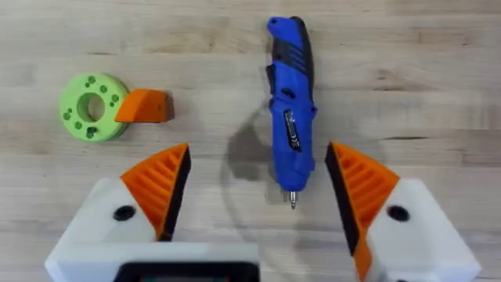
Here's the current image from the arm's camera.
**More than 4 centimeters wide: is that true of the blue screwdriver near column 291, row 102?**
Yes

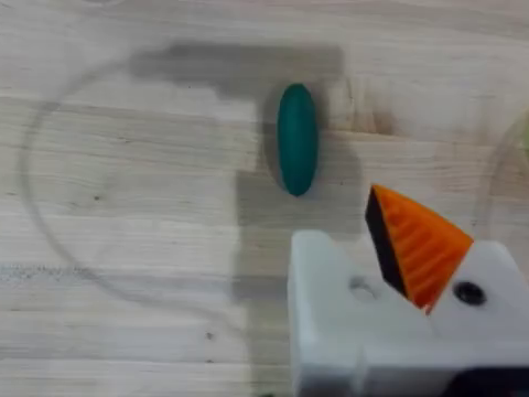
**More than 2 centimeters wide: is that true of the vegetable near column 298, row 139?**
Yes

